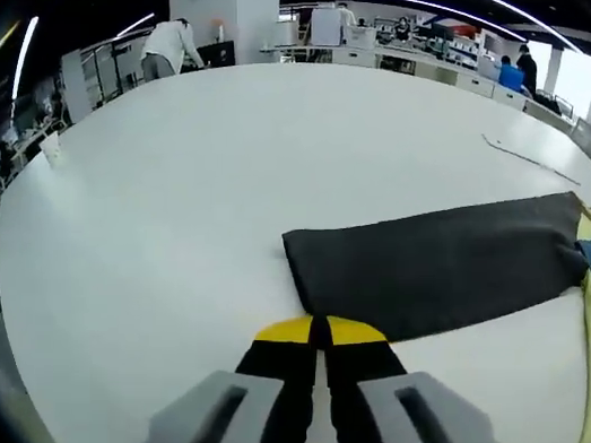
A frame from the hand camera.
Prompt: Could you tell me how far apart the point at (234, 392) and the point at (349, 79) really are? Roughly is fine.
Response: 74 centimeters.

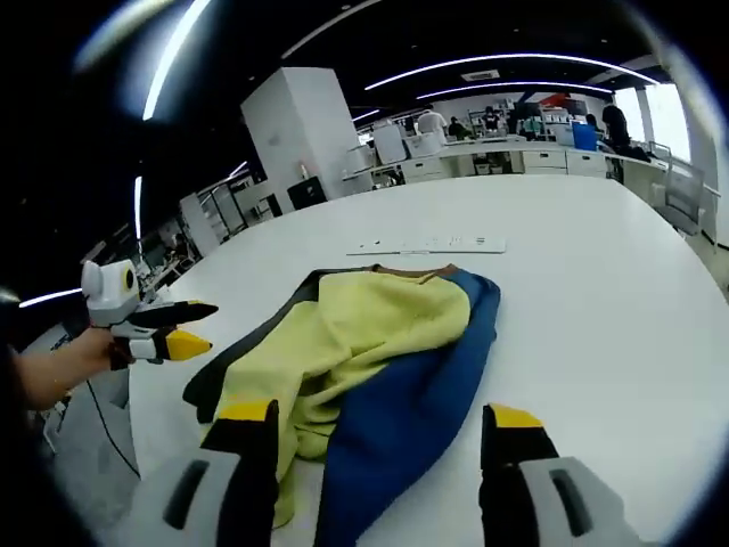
Prompt: Could you tell me how far apart the point at (547, 303) and the point at (275, 184) really are? Roughly is fine.
Response: 343 centimeters.

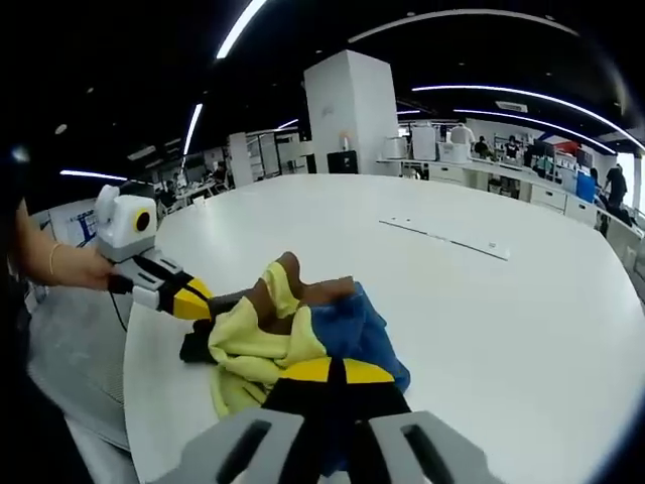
Prompt: Could you tell me how far apart the point at (189, 255) and the point at (369, 109) really are? Roughly is fine.
Response: 300 centimeters.

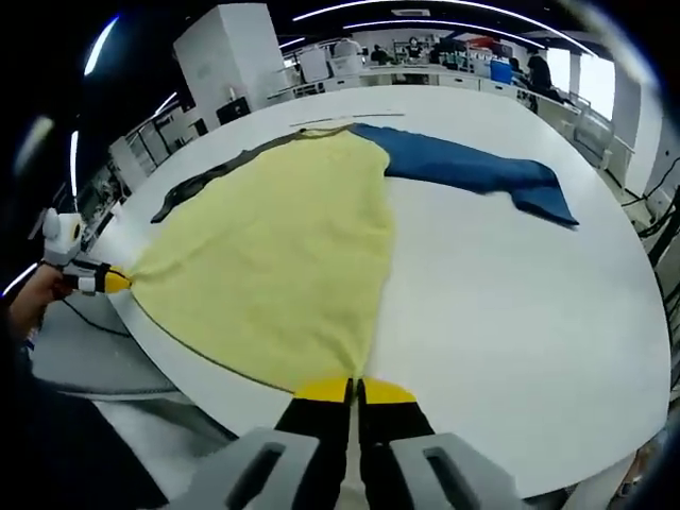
Prompt: Could you tell me how far apart the point at (247, 176) and the point at (504, 298) really are? Roughly is fine.
Response: 38 centimeters.

